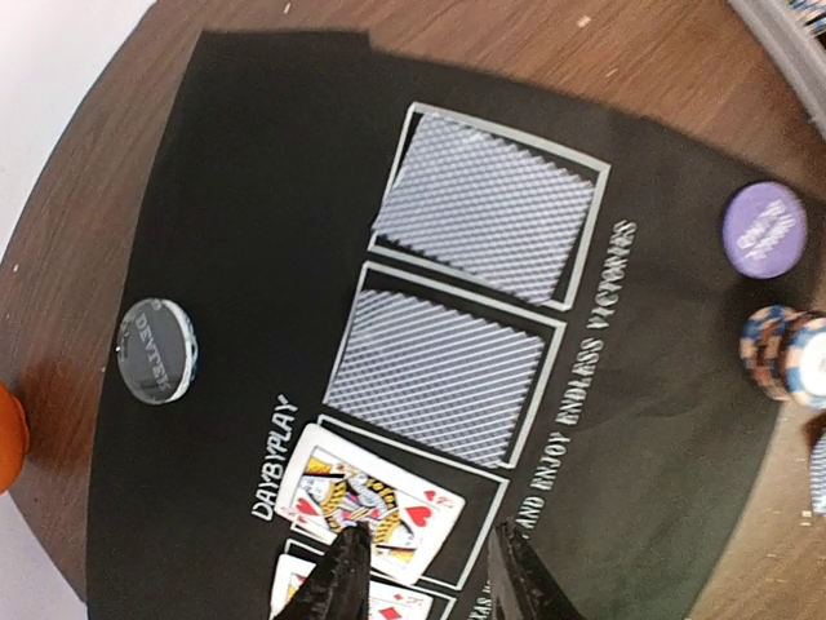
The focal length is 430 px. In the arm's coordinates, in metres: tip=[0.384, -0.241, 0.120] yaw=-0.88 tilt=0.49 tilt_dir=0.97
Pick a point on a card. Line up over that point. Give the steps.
Card: pixel (337, 485)
Going straight down, the gripper lands at: (464, 445)
Offset right in the picture ≈ -0.062 m
Offset up in the picture ≈ -0.024 m
Picture right, in the arm's axes = (cos(yaw), sin(yaw)) = (cos(-0.88), sin(-0.88)) = (0.637, -0.771)
Picture up, in the arm's axes = (-sin(yaw), cos(yaw)) = (0.771, 0.637)
Move = offset right × picture right + offset up × picture up = -0.062 × (0.637, -0.771) + (-0.024) × (0.771, 0.637) = (-0.058, 0.033) m
New position = tip + move = (0.384, -0.241) + (-0.058, 0.033) = (0.326, -0.208) m
Length of the move = √((-0.058)² + 0.033²) = 0.067 m
Lined up before moving (within 0.02 m)? 0.067 ≥ 0.02, so no
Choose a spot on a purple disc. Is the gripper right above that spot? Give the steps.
Purple disc: pixel (764, 226)
Going straight down, the gripper lands at: (464, 445)
Offset right in the picture ≈ 0.149 m
Offset up in the picture ≈ 0.100 m
Picture right, in the arm's axes = (cos(yaw), sin(yaw)) = (cos(-0.88), sin(-0.88)) = (0.637, -0.771)
Picture up, in the arm's axes = (-sin(yaw), cos(yaw)) = (0.771, 0.637)
Move = offset right × picture right + offset up × picture up = 0.149 × (0.637, -0.771) + 0.100 × (0.771, 0.637) = (0.172, -0.051) m
New position = tip + move = (0.384, -0.241) + (0.172, -0.051) = (0.556, -0.292) m
Length of the move = √(0.172² + (-0.051)²) = 0.179 m
Lined up (within 0.02 m)? 0.179 ≥ 0.02, so no
